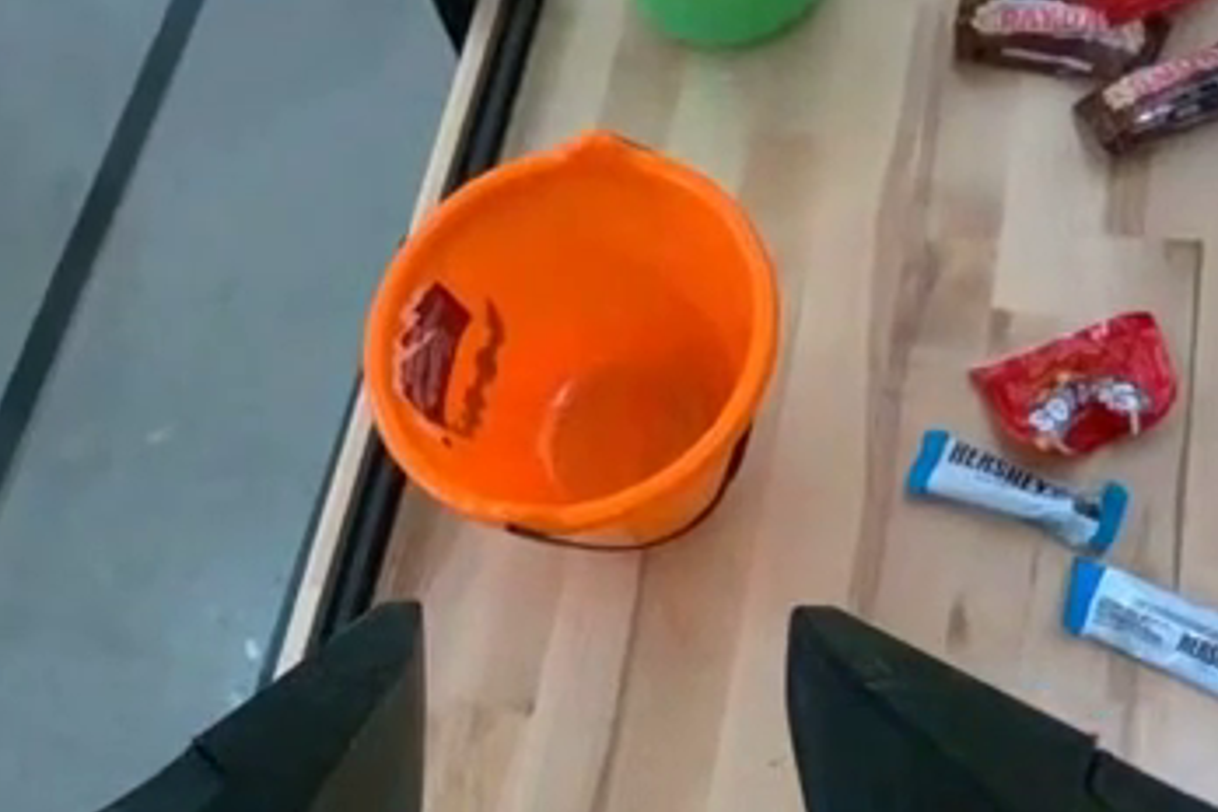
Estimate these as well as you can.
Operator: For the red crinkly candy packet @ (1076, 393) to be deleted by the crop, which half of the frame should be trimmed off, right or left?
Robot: Right
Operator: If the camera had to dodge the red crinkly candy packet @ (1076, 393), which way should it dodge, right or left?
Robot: Left
